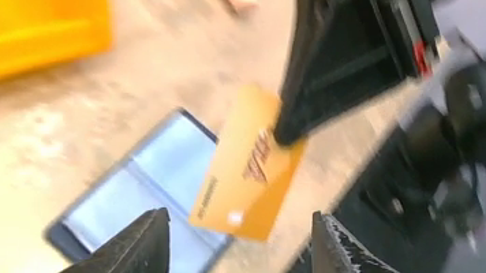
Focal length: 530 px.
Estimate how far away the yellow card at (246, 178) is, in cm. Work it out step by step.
Physical span ≈ 8.1 cm
Endpoints: (224, 232), (279, 100)
Span in the image = √((279 − 224)² + (232 − 100)²) = 143 px
Distance from the camera = focal length × physical span / span in the image = 530 × 8.1 / 143 = 30.0 cm
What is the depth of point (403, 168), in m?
0.556
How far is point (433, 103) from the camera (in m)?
0.652
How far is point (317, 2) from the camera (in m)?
0.290
